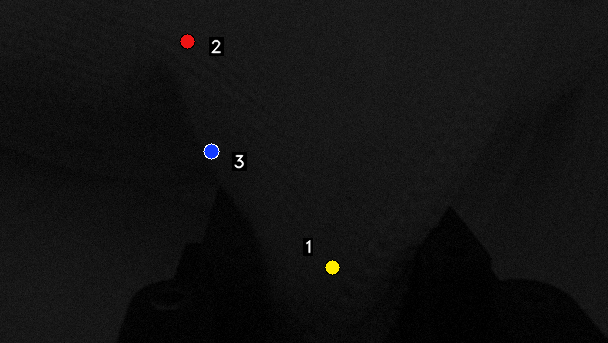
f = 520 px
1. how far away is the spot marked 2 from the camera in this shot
8.6 cm
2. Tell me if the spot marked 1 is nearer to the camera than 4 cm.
nope
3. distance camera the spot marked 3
8.9 cm
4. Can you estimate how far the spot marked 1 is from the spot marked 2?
4.4 cm
